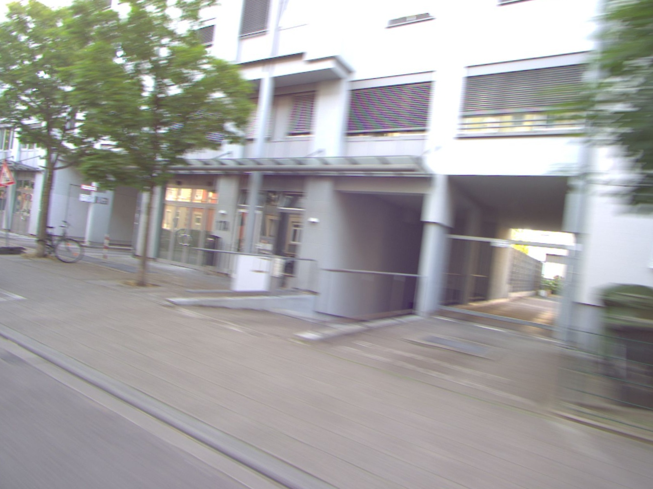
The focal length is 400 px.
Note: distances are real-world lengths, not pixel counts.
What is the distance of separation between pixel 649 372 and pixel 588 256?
15.0ft

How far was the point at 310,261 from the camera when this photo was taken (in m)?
11.8

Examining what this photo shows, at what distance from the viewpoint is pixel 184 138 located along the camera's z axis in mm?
8952

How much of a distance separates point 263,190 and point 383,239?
4.70 meters

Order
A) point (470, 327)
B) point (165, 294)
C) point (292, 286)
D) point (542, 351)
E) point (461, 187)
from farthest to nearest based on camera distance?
point (292, 286) > point (461, 187) > point (470, 327) > point (165, 294) > point (542, 351)

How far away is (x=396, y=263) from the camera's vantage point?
15944 millimetres

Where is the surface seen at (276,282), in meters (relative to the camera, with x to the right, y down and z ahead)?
(-1.24, 0.93, 10.28)

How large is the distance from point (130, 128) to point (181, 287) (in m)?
3.99

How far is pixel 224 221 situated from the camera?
1408 centimetres

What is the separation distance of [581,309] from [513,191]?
3760 millimetres

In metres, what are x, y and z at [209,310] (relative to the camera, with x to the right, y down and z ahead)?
(-2.34, 1.27, 8.16)

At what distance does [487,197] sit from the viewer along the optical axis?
1215 centimetres

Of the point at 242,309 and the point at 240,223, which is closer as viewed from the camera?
the point at 242,309

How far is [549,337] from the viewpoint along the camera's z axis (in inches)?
373

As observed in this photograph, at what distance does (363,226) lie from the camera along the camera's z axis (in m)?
13.4

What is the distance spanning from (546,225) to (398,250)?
6.42 meters

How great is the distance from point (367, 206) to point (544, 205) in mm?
5567

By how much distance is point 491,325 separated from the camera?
1030cm

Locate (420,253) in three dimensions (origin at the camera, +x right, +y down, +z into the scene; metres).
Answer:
(4.29, 0.41, 18.04)

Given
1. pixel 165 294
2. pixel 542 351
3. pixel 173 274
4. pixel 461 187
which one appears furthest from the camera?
pixel 173 274

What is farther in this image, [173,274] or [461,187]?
[173,274]

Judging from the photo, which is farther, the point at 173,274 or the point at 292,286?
the point at 173,274

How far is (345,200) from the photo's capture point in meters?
12.4
